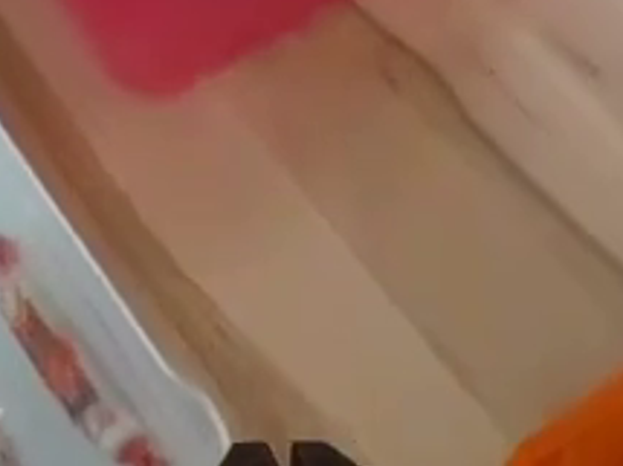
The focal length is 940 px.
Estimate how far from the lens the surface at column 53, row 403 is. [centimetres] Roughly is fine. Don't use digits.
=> Twenty-five centimetres
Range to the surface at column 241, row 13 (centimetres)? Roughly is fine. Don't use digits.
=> Twenty-nine centimetres
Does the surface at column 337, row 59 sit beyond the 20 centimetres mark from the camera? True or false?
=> True
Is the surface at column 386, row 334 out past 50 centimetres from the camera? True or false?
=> False
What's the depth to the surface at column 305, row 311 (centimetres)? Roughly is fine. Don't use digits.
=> Twenty-seven centimetres
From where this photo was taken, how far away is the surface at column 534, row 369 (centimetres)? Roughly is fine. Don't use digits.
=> Twenty-six centimetres
